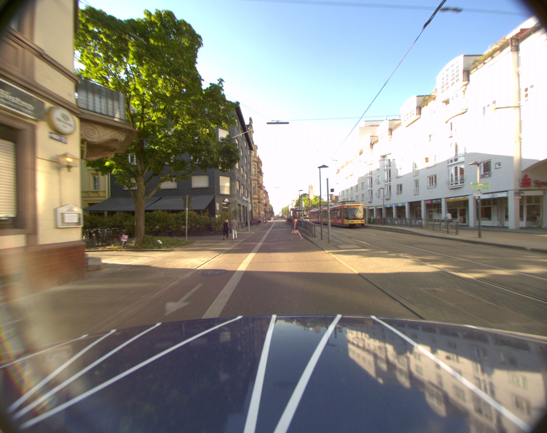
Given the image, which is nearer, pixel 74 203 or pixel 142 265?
pixel 74 203

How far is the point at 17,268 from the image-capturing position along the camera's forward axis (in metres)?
3.65

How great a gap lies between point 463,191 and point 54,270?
101 feet

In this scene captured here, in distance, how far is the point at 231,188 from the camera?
75.6 ft

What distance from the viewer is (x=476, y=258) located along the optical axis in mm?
7136

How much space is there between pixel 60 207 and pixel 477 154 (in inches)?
1193

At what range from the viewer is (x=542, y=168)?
1662cm

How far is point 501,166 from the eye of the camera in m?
17.4

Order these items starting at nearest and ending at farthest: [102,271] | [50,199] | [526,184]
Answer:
1. [50,199]
2. [102,271]
3. [526,184]

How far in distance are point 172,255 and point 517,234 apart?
23478mm

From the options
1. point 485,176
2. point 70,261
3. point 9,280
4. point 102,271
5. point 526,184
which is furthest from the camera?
point 485,176

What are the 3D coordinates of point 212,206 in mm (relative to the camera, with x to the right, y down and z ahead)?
(-6980, -1388, 21493)

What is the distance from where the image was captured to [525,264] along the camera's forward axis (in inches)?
249

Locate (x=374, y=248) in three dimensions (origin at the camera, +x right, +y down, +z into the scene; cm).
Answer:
(505, 152, 968)

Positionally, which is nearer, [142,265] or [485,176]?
[142,265]

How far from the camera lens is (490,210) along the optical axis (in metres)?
21.4

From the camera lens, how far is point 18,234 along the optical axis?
12.4ft

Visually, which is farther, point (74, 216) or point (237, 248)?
point (237, 248)

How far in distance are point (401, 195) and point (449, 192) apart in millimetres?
8789

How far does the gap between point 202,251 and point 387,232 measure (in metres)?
16.2

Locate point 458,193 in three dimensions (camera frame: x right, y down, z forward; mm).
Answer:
(20746, -2780, 21610)

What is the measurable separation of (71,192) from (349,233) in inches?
725

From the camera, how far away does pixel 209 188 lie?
846 inches
